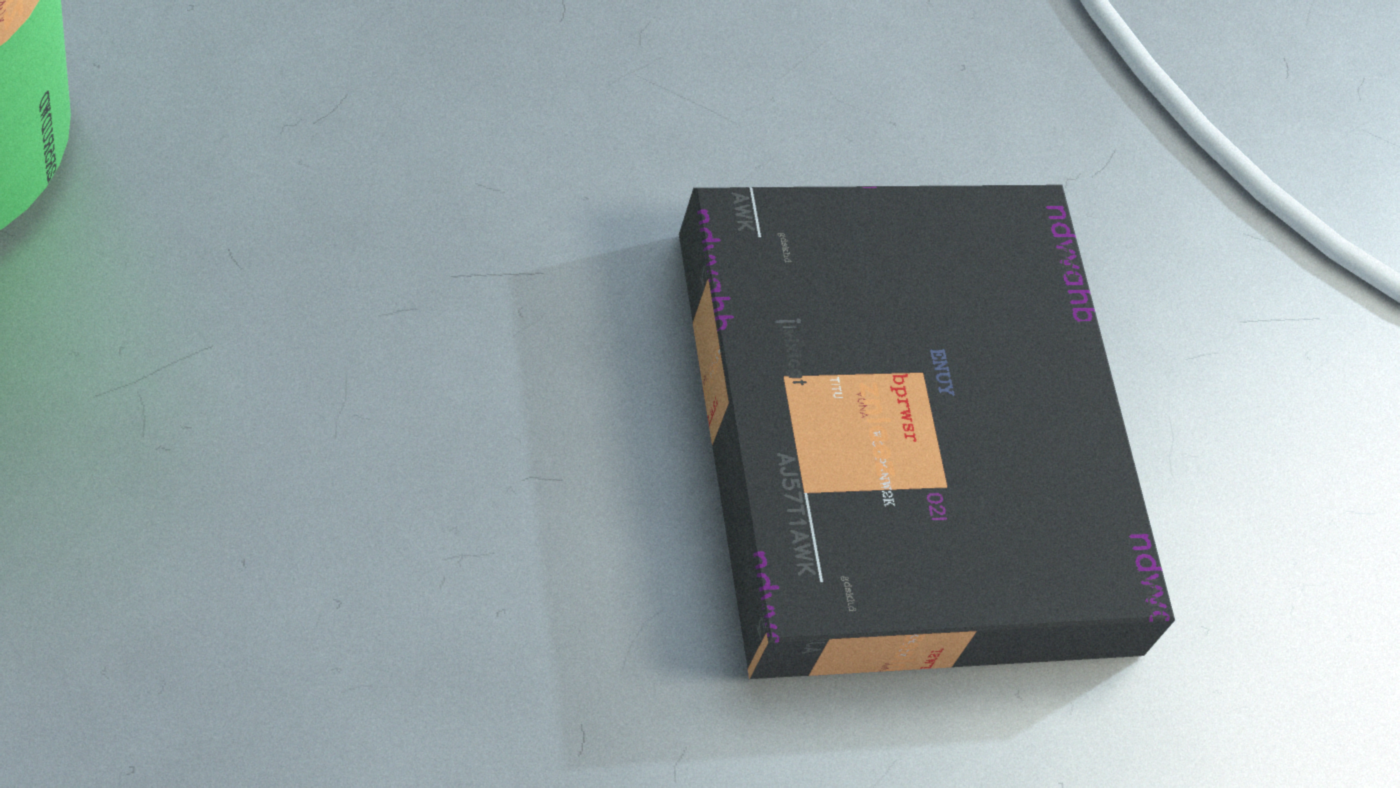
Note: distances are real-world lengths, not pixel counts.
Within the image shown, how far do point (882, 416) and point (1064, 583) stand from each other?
0.185 feet

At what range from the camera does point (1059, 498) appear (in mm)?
521

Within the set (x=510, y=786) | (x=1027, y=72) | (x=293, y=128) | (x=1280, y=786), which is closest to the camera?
(x=510, y=786)

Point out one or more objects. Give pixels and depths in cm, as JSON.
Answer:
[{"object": "box", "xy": [916, 430], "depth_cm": 52.3}]

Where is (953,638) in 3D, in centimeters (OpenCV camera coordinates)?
(5.6, 5.4, 50.2)

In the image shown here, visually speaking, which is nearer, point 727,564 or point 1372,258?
point 727,564

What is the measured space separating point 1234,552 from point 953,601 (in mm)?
87

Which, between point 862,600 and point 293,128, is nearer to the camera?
point 862,600

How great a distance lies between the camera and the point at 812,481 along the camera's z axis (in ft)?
1.68

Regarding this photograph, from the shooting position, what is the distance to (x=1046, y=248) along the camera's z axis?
556mm

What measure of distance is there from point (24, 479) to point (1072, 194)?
274 mm

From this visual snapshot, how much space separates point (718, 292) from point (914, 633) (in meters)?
0.09

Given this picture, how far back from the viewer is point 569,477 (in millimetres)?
525

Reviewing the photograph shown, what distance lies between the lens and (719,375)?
526mm

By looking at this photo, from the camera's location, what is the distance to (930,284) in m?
0.54

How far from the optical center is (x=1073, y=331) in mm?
545

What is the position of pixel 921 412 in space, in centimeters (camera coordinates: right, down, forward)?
(5.1, 0.4, 52.6)

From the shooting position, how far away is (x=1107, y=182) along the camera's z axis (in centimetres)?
59.9
